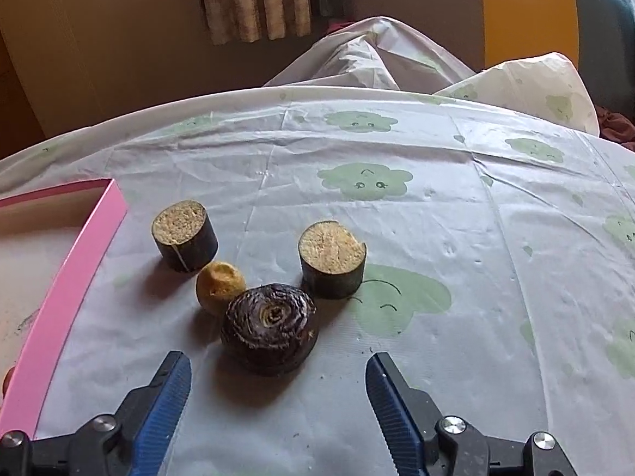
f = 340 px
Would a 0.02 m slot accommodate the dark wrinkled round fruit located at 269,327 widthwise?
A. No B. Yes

A

